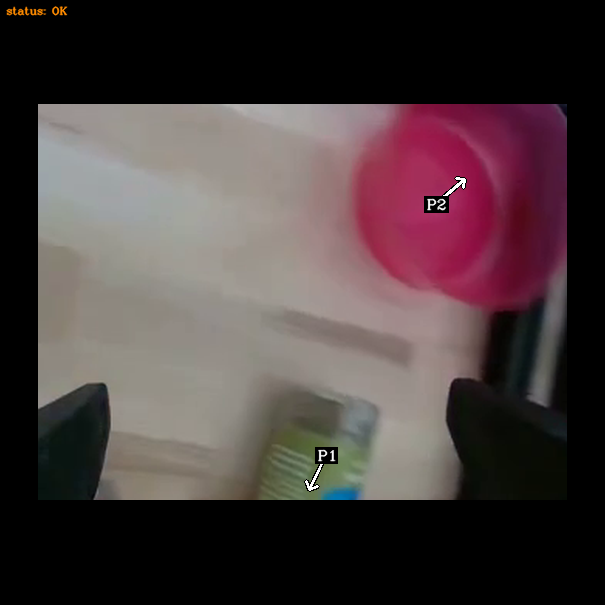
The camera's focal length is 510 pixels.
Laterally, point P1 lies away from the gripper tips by 1.7 cm to the right.
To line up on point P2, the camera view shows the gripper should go up.
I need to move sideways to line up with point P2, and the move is 11.3 cm to the right.
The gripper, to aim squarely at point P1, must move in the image down.
